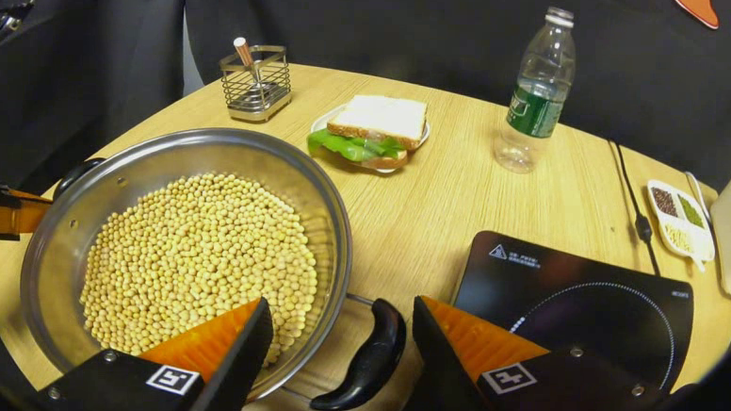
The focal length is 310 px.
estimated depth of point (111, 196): 21.3 cm
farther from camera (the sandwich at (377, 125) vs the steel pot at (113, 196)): the sandwich
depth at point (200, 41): 62.1 cm
